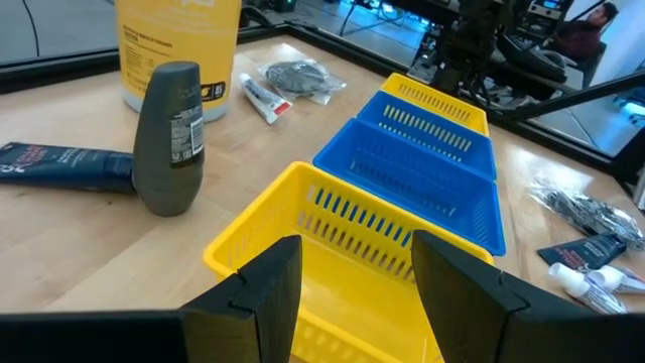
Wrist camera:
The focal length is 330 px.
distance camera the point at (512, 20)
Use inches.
17.1 inches
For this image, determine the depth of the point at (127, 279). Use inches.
7.5 inches
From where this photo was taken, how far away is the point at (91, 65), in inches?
13.9 inches
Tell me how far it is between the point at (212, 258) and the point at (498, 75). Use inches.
41.8 inches
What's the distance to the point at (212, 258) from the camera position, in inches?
5.9 inches
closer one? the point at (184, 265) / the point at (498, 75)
The point at (184, 265)
